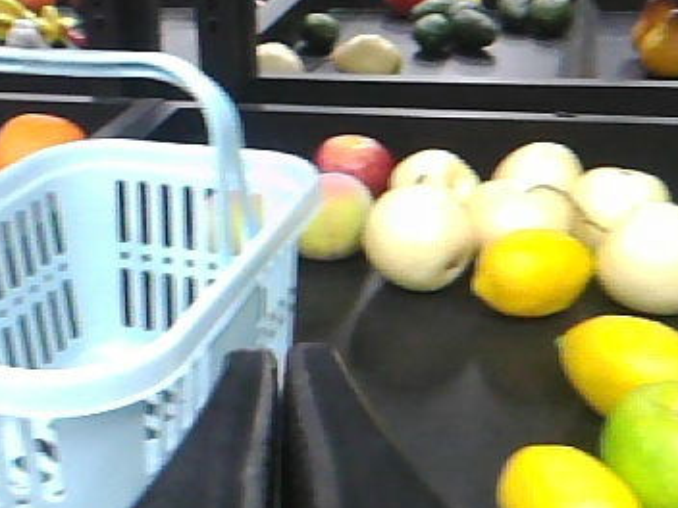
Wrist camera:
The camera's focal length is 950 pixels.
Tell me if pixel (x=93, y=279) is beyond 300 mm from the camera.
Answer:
Yes
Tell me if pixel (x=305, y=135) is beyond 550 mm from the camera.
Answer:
Yes
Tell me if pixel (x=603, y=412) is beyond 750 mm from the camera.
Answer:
No
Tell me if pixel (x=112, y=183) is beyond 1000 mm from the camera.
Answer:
No
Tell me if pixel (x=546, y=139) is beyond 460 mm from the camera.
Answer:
Yes
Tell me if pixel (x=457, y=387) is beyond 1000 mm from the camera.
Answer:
No
